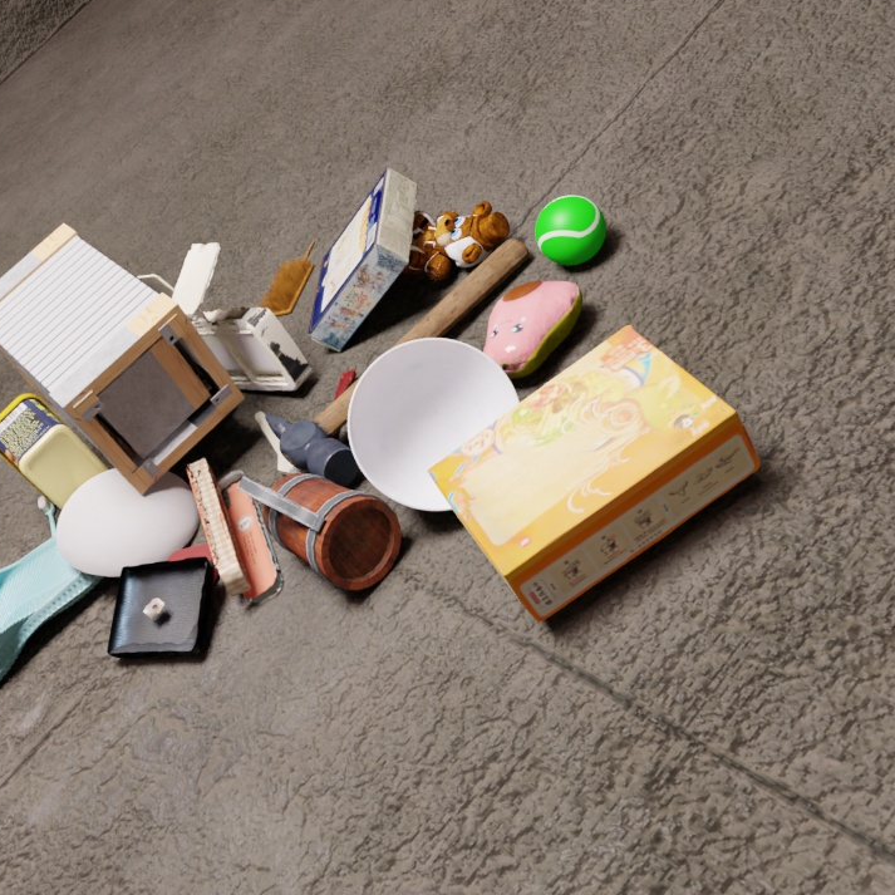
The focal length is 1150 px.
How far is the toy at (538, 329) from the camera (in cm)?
103.6
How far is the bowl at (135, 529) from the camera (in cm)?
116.4
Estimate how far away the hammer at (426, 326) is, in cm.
112.2
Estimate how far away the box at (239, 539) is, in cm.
108.9
